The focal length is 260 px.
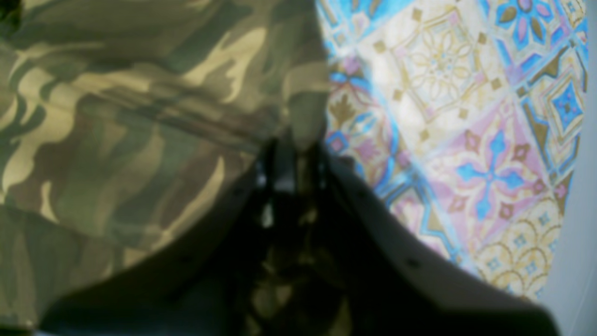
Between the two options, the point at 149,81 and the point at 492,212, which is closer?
the point at 149,81

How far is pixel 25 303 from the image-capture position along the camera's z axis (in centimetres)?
12.8

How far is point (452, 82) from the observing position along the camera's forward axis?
18.0cm

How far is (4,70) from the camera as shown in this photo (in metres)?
0.12

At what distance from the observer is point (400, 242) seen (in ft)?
0.21

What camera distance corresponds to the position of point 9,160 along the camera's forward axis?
0.12m

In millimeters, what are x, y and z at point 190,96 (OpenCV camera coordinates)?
(-56, -37, 131)

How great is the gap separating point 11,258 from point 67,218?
0.112ft

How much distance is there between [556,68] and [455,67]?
0.09 meters

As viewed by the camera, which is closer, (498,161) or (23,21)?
(23,21)

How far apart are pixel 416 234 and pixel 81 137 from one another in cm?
21.4

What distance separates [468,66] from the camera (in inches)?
7.13

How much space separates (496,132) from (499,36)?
0.228ft

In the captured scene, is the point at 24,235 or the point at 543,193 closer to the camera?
the point at 24,235

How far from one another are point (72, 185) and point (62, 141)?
0.073 ft

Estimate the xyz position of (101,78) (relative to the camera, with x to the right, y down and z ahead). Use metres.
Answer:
(-0.097, -0.044, 0.125)

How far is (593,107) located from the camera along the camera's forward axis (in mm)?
210

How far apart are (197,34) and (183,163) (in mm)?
67

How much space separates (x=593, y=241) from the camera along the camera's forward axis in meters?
0.23

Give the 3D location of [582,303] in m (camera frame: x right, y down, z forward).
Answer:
(0.264, 0.125, 0.231)

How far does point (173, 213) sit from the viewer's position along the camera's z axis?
0.14m
